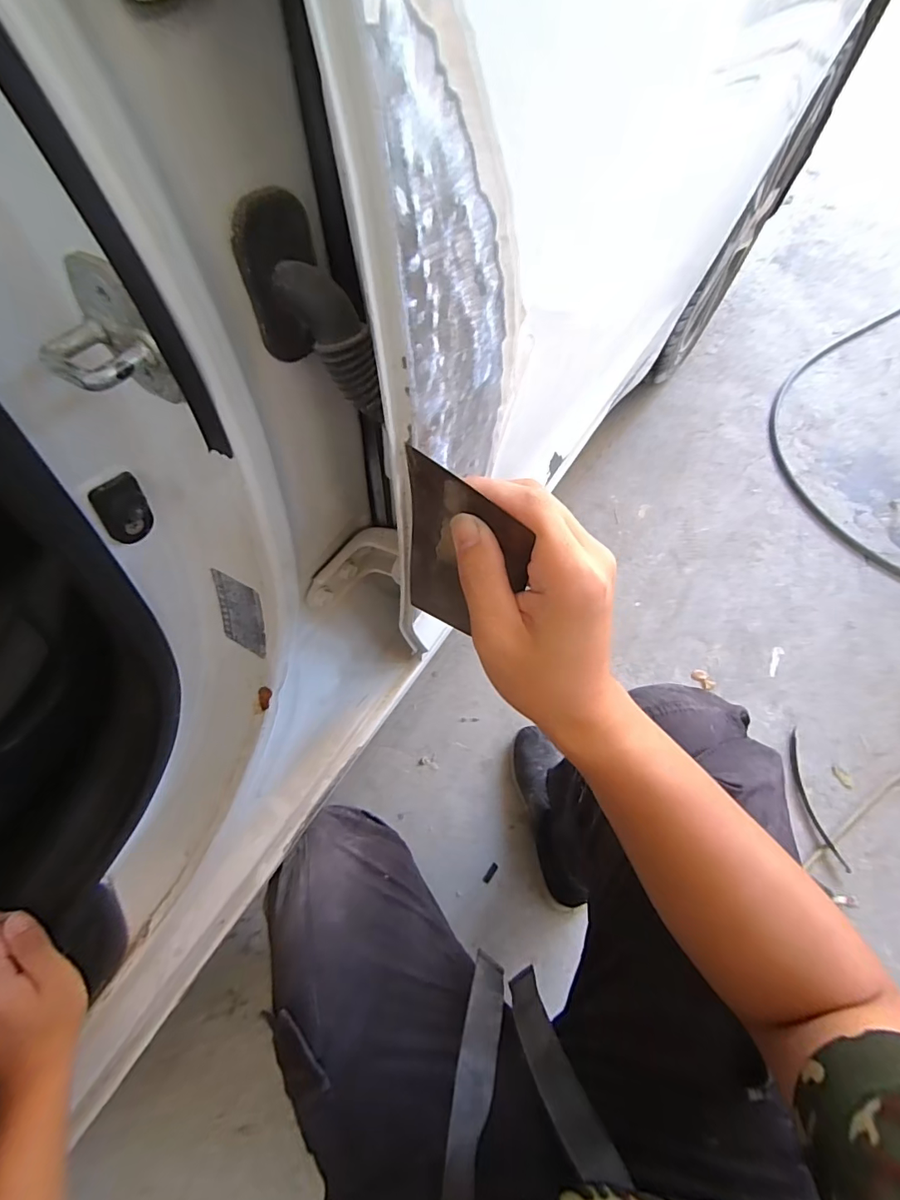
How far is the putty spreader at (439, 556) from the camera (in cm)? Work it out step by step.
Endpoints: (408, 444), (469, 634)
True size ≈ 10.8 cm
Size in pixels = √((469 - 408)² + (634 - 444)²) = 200 px
Focal length ≈ 490 px
Depth = focal length × true size / size in pixels = 490 × 10.8 / 200 = 26.5 cm
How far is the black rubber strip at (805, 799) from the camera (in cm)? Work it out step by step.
Endpoints: (792, 729), (849, 874)
True size ≈ 26.7 cm
Size in pixels = √((849 - 792)² + (874 - 729)²) = 156 px
Depth = focal length × true size / size in pixels = 490 × 26.7 / 156 = 83.9 cm
